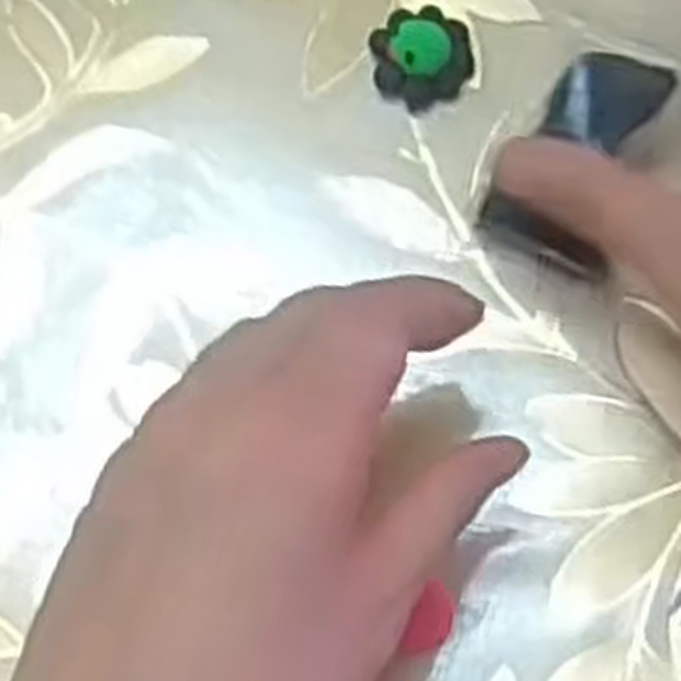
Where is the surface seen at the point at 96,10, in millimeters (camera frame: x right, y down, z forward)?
(-76, -103, 457)

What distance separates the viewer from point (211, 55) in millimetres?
449

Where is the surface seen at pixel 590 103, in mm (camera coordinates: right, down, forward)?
(70, -66, 392)

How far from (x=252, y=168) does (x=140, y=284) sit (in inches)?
1.91

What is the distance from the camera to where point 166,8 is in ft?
1.496

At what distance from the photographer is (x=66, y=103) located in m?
0.448

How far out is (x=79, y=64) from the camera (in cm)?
45.2

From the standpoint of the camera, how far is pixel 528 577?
15.16 inches

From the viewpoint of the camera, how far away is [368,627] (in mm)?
293

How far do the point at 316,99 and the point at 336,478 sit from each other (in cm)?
17.9

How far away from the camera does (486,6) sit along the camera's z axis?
43.5cm

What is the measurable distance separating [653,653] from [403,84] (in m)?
0.183

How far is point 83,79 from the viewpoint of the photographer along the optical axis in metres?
0.449

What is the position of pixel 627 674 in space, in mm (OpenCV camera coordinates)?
(78, 91, 376)

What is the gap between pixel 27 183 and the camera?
1.441 ft

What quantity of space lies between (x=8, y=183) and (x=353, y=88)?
4.25 inches
